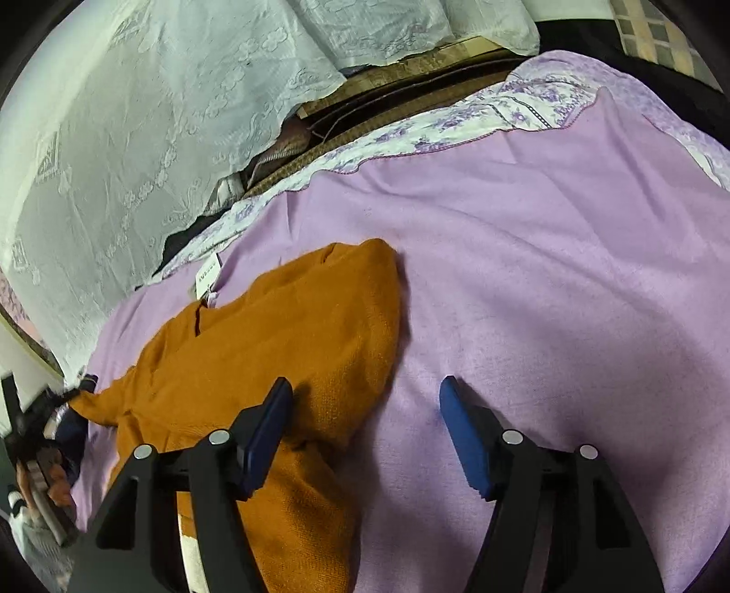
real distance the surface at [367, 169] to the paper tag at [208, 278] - 9.2 inches
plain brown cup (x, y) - not in this picture
